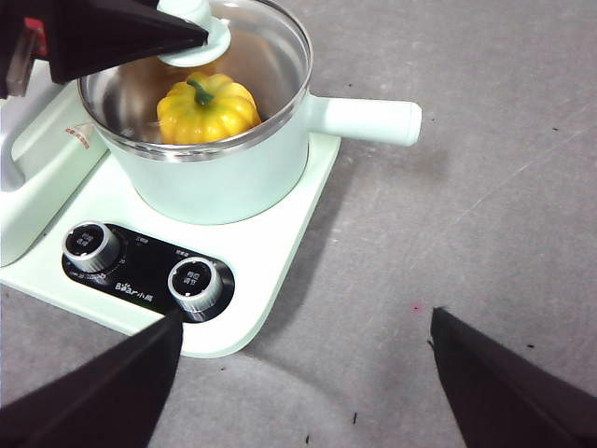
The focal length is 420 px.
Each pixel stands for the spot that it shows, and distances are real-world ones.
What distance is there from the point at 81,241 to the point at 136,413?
235 millimetres

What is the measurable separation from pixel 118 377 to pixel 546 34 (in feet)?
2.023

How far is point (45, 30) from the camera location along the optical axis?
213mm

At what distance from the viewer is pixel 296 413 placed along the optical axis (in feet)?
1.008

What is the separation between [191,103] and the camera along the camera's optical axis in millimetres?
324

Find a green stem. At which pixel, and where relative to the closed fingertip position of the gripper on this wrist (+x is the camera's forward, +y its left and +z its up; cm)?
(203,95), offset (20.1, 8.0, 12.7)

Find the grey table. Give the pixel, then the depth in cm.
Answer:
(485, 168), 41.9 cm

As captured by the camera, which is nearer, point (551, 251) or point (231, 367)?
point (231, 367)

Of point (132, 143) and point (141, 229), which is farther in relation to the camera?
point (141, 229)

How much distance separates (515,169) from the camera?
0.418 meters

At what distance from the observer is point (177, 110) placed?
0.321 meters

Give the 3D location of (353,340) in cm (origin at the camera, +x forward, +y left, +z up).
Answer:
(33.4, -3.7, -9.3)

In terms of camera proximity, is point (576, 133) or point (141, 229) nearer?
point (141, 229)

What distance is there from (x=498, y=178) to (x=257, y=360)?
0.284 m

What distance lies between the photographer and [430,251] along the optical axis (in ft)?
1.225

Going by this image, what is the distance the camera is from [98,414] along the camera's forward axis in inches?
3.21

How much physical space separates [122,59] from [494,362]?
240 mm

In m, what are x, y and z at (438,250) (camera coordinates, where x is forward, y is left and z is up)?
(0.374, -0.118, -0.025)

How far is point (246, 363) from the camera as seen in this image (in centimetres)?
32.6
